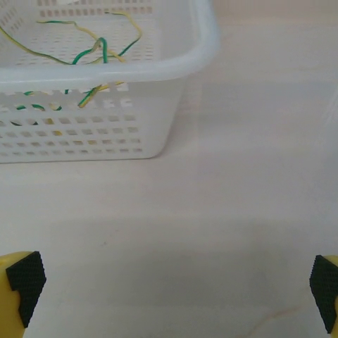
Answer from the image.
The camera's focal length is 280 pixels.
Input: What's the distance to the basket seen at (181, 67) from the camera position? Answer in a sentence.
Output: It's about 13.4cm away.
Input: Report the depth value at the point at (95, 240). Tell me briefly.
Output: Looks like 18.7cm.
Input: Please determine whether the point at (247, 49) is closer to the camera than the point at (6, 179).
Output: nope
